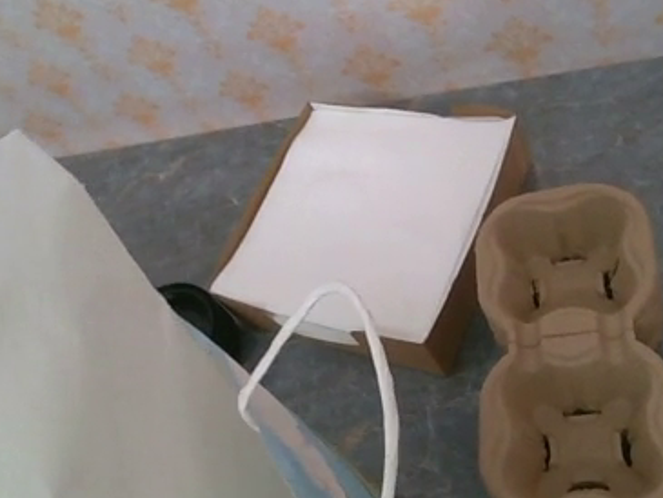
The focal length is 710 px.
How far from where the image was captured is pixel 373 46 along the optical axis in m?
0.667

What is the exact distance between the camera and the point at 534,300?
455 mm

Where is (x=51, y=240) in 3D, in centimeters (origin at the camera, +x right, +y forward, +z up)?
(-8.5, 22.5, 0.2)

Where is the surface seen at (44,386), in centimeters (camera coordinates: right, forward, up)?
(-7.8, 19.8, -3.8)

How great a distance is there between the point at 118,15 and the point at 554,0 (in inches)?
15.91

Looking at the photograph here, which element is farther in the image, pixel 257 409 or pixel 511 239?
pixel 511 239

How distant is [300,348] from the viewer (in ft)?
1.939

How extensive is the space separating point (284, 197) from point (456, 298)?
7.20 inches

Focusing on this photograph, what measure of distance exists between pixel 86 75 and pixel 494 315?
559mm

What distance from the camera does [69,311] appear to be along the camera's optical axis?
215 millimetres

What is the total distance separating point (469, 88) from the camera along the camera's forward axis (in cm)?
67.7

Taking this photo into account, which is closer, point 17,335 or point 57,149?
point 17,335

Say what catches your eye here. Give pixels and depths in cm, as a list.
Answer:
- napkin box (378,209): 55.9 cm
- pulp cup carrier (578,357): 38.4 cm

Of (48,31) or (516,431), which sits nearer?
(516,431)

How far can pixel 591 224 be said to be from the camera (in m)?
0.443

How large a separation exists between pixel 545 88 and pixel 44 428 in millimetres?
553

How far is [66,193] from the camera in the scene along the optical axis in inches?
9.35

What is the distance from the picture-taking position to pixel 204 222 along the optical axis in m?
0.725
